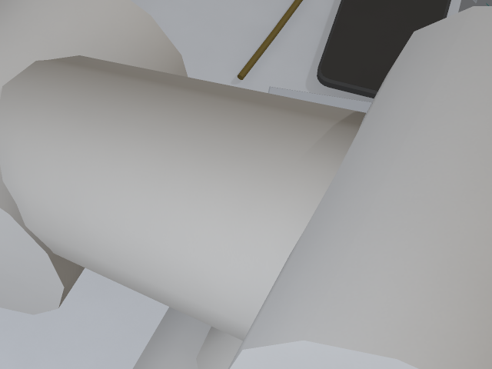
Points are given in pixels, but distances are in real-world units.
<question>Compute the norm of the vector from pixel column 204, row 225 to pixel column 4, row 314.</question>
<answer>0.352 meters.</answer>
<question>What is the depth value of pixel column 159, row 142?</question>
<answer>0.405 meters.</answer>
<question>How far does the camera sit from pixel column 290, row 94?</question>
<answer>0.752 meters.</answer>
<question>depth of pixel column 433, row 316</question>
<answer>0.273 meters.</answer>
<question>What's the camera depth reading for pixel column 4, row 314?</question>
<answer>0.697 meters.</answer>
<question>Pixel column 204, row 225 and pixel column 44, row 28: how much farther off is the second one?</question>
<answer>0.141 meters.</answer>
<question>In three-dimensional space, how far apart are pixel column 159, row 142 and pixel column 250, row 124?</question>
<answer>0.037 meters.</answer>
